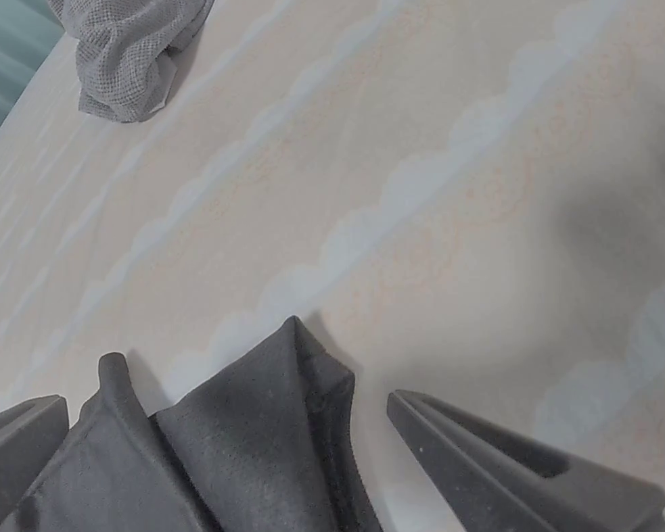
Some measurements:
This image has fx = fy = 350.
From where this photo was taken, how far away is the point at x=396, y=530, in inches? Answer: I'd say 3.5 in.
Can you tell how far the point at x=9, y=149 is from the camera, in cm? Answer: Its depth is about 50.5 cm.
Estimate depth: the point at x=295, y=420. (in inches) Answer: About 4.1 in.
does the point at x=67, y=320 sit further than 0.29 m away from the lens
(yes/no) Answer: no
